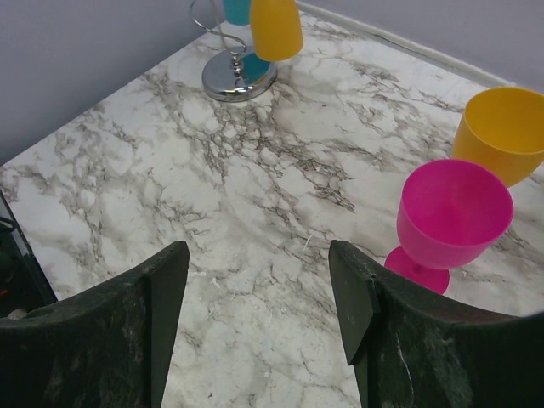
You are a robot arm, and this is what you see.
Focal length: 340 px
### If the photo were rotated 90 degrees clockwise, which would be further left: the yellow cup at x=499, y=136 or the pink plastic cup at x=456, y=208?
The pink plastic cup.

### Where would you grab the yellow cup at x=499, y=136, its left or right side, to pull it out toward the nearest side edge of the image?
Right.

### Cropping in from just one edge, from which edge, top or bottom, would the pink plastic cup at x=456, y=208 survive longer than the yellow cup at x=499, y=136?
Top.

